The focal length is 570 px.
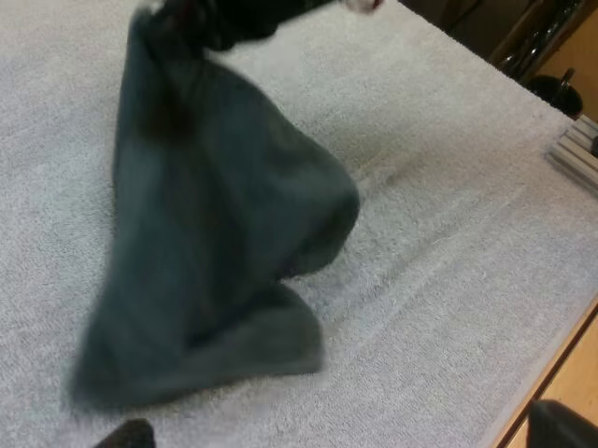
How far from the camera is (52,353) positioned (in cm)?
40.7

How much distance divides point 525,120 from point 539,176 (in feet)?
0.235

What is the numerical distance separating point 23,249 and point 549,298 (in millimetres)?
427

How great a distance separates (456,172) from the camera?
541 mm

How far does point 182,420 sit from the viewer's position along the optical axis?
39.5 cm

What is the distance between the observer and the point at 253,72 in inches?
22.59

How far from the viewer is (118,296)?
413 mm

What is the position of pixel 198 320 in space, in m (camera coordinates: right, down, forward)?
(-0.080, 0.062, 0.409)

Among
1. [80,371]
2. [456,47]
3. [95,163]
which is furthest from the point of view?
[456,47]

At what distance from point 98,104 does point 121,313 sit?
0.728ft

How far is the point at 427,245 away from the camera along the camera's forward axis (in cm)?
49.4

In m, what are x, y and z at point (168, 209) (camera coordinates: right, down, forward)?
(-0.104, -0.018, 0.418)

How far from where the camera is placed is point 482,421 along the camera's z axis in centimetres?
42.0

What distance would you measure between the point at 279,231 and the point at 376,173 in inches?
5.26

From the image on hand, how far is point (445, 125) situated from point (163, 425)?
0.380 metres

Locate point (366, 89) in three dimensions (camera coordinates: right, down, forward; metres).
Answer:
(0.057, -0.148, 0.582)

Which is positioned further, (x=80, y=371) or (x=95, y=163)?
(x=95, y=163)

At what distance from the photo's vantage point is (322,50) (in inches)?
23.75

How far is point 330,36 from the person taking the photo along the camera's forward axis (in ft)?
2.020

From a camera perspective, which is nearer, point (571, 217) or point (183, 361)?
point (183, 361)

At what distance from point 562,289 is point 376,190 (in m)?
0.180

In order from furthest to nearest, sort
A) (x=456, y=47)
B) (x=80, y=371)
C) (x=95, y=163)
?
(x=456, y=47) → (x=95, y=163) → (x=80, y=371)

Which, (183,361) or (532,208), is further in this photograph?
(532,208)
